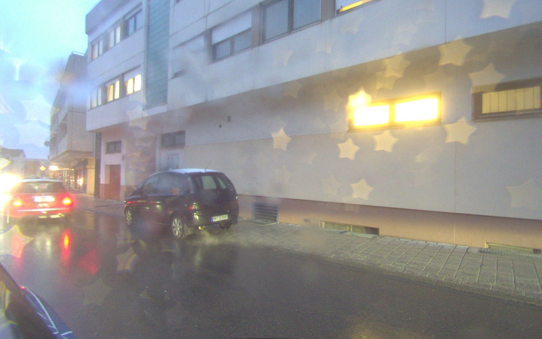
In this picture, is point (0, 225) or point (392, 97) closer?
point (392, 97)

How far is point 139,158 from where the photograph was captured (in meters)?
16.6

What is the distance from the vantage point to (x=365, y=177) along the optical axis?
7050 mm

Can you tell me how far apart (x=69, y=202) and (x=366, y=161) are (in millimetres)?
8875

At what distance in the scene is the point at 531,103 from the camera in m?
5.19

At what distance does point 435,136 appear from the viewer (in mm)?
6069

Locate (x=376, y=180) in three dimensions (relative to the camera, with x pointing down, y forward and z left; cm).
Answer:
(28, 687, -267)

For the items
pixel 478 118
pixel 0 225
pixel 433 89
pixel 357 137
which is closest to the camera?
pixel 478 118

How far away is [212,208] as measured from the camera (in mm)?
6647

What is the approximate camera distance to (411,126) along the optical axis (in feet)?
20.9

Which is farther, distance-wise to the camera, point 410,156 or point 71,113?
point 71,113

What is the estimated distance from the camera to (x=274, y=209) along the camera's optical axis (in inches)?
350

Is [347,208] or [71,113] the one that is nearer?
[347,208]

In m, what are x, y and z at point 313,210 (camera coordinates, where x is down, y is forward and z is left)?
(1.15, 8.01, -1.32)

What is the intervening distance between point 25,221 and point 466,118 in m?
11.4

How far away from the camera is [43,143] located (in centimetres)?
4290

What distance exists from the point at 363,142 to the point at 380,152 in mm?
504

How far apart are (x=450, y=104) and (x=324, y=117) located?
117 inches

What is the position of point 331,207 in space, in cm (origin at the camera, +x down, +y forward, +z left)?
(103, 763, -176)

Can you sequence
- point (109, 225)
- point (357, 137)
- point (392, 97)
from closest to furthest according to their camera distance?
point (392, 97) < point (357, 137) < point (109, 225)

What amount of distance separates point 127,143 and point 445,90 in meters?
15.5

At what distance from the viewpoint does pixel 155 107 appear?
12212 millimetres

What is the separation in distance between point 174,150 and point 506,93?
38.0 ft
